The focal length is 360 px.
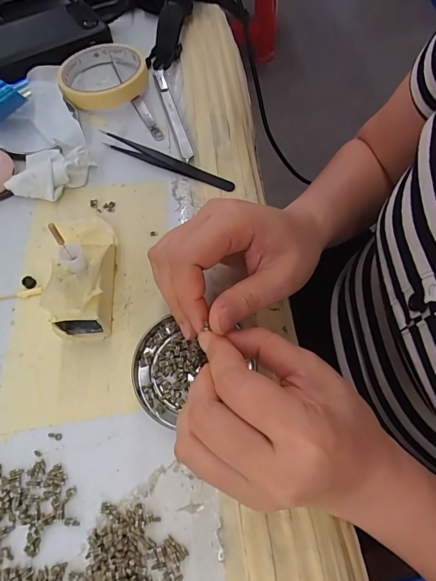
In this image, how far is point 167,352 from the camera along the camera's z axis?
242 mm

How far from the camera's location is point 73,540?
0.653 feet

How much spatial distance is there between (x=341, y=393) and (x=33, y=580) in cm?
18.8

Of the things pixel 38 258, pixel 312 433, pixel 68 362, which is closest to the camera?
pixel 312 433

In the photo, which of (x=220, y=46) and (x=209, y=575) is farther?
(x=220, y=46)

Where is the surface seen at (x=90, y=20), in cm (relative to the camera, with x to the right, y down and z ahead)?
(-13.8, -29.4, 38.8)

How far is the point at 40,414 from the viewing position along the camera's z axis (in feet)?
0.750

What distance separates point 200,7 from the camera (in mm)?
426

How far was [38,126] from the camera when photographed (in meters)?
0.334

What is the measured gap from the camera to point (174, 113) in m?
0.346

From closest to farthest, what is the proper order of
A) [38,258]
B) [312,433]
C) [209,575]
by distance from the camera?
[312,433], [209,575], [38,258]

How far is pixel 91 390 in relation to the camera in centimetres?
23.6

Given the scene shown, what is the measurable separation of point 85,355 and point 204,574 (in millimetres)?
147

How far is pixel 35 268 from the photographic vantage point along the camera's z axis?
0.274 m

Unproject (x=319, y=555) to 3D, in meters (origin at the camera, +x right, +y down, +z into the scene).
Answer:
(0.055, 0.143, 0.193)

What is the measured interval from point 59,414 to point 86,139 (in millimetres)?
246

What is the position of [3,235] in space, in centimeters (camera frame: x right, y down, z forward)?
(-17.5, -4.5, 29.2)

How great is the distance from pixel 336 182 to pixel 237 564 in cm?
29.6

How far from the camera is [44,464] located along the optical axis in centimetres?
21.5

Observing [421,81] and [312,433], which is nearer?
[312,433]

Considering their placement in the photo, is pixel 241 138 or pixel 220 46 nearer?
pixel 241 138

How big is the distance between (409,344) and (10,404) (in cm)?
27.4

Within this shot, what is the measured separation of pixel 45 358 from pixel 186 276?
0.127m
